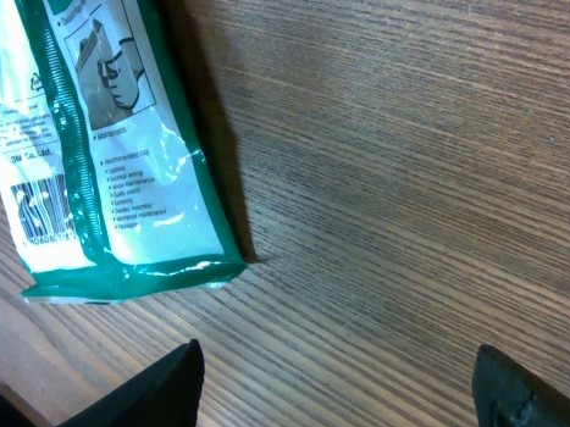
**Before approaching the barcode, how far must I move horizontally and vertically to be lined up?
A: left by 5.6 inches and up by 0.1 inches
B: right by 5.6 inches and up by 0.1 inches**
A: left by 5.6 inches and up by 0.1 inches

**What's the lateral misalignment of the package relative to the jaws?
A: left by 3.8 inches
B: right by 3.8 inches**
A: left by 3.8 inches

